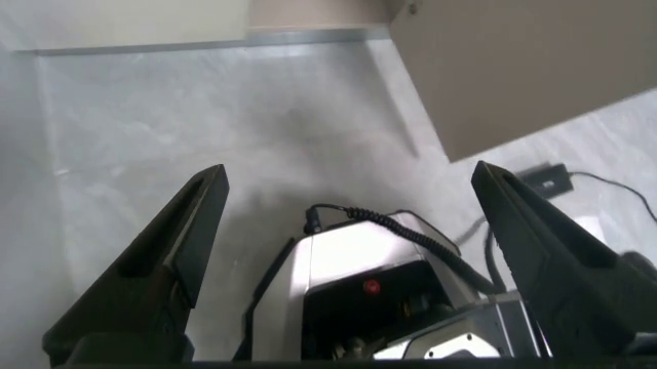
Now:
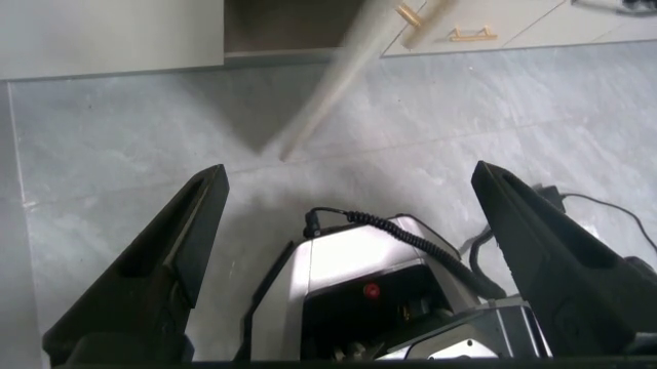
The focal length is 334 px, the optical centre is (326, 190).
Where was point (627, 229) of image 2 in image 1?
[634, 208]
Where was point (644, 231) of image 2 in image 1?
[650, 210]
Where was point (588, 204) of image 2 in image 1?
[595, 183]
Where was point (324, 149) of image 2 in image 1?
[340, 124]
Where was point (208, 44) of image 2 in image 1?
[234, 17]
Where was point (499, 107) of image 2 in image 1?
hidden
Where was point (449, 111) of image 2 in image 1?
hidden
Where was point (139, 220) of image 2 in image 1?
[164, 190]
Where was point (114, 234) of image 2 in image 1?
[141, 202]
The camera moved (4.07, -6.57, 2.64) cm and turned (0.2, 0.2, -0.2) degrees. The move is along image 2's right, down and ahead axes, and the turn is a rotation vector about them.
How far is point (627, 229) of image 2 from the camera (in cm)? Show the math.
Match in image 1: (634, 208)
Lens distortion: too large to triangulate
Depth ≈ 116.6 cm
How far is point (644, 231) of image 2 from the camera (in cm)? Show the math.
Match in image 1: (650, 210)
Lens distortion: too large to triangulate
Depth ≈ 118.4 cm
